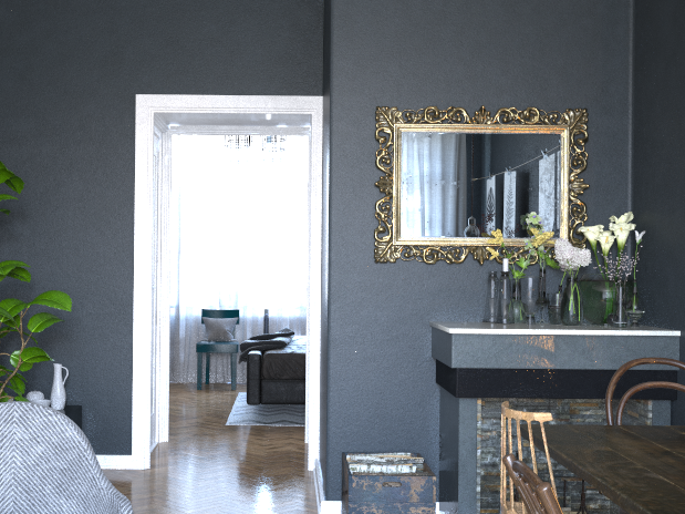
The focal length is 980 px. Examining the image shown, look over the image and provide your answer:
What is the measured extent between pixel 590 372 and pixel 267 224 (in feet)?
22.8

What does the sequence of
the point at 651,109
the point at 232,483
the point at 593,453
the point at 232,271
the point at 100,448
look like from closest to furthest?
the point at 593,453, the point at 651,109, the point at 232,483, the point at 100,448, the point at 232,271

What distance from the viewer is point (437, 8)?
491 cm

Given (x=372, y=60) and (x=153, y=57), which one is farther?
(x=153, y=57)

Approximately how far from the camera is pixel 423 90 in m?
4.90

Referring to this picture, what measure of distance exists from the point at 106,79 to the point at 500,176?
255 cm

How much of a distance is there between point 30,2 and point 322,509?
3509 mm

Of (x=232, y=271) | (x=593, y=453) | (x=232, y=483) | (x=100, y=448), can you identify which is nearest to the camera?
(x=593, y=453)

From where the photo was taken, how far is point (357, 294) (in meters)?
4.87

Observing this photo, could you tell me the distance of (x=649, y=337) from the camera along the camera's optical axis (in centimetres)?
433

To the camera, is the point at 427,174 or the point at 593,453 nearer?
the point at 593,453

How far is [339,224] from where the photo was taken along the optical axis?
192 inches

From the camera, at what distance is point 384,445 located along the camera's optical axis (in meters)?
4.87

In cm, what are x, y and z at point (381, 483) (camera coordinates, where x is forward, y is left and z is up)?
(427, -17, -98)

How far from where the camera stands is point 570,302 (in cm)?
460

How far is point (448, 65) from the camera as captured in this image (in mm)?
4909

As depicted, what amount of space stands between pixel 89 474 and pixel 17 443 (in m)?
0.25

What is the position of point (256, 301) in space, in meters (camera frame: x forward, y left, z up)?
(10.47, 0.93, -0.48)

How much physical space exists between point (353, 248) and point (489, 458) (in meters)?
1.22

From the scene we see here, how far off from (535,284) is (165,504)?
2.18 m

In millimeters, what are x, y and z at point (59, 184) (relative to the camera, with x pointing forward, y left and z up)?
(5920, 1733, 444)

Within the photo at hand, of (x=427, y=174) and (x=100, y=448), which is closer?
(x=427, y=174)

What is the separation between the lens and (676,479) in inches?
94.2
